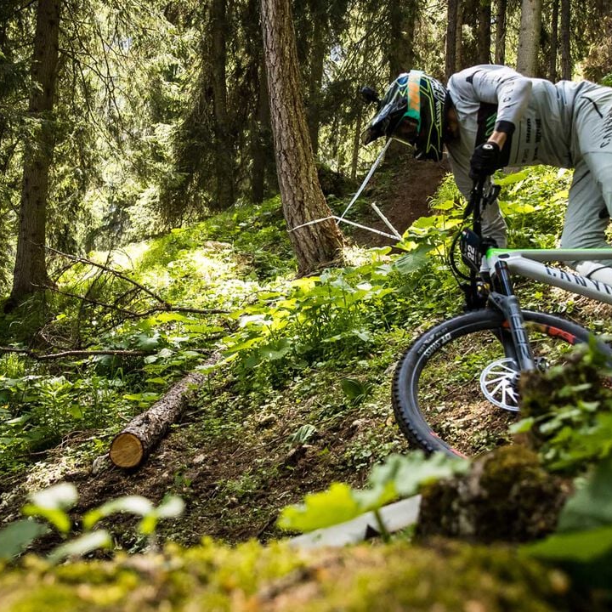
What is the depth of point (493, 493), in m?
1.514
